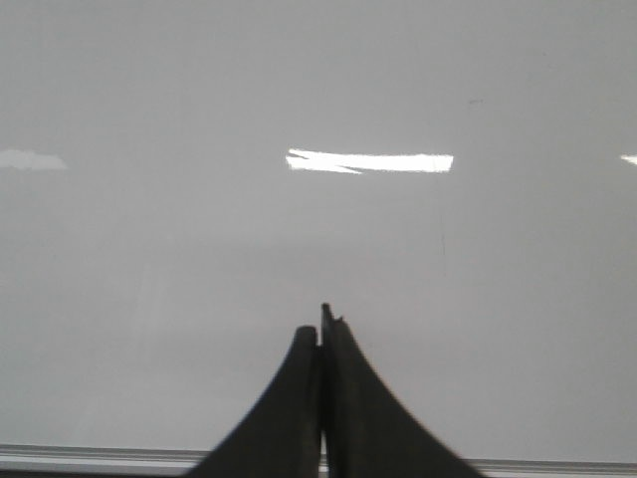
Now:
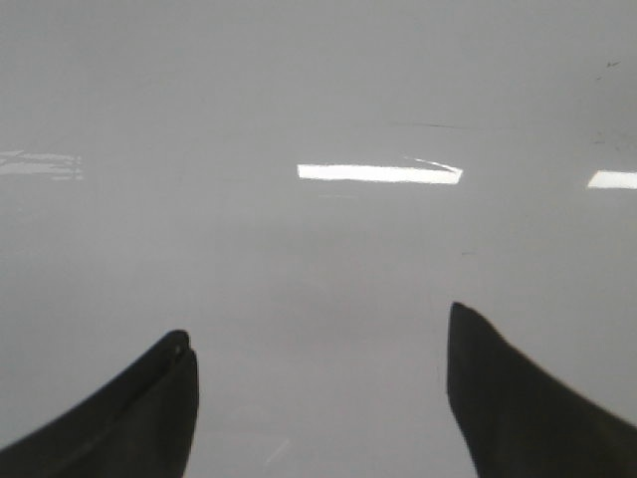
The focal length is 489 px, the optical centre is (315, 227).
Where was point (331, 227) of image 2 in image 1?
[317, 77]
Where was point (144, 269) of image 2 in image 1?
[96, 133]
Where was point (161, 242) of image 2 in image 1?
[116, 100]
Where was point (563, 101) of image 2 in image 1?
out of view
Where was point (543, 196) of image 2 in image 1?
[564, 32]
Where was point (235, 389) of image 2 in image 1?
[207, 274]
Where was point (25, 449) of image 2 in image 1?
on the gripper
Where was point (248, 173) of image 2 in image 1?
[216, 15]
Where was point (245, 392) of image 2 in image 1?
[219, 277]
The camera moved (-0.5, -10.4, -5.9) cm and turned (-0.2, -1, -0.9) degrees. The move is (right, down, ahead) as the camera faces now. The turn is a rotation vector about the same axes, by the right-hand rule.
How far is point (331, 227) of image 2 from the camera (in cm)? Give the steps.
Match in image 1: (317, 77)
Lens distortion: small
With the camera's turn undone = (317, 77) rotated by (0.2, 1, 0.9) degrees = (328, 75)
Disparity in y = 75 - 227 = -152 px
Pixels from centre = 75 - 227 = -152 px
Depth = (focal length * move down - pixels from centre * move ahead) / disparity = (489 * (-10.4) - (-152) * (-5.9)) / (-152) = (-5085.6 - 896.8) / (-152) = -5982.4 / (-152) = 39.4 cm
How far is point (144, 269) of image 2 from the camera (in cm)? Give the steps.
Match in image 1: (96, 133)
Lens distortion: small
With the camera's turn undone = (96, 133) rotated by (0.2, 1, 0.9) degrees = (108, 129)
Disparity in y = 129 - 269 = -140 px
Pixels from centre = 129 - 227 = -98 px
Depth = (focal length * move down - pixels from centre * move ahead) / disparity = (489 * (-10.4) - (-98) * (-5.9)) / (-140) = (-5085.6 - 578.2) / (-140) = -5663.8 / (-140) = 40.5 cm
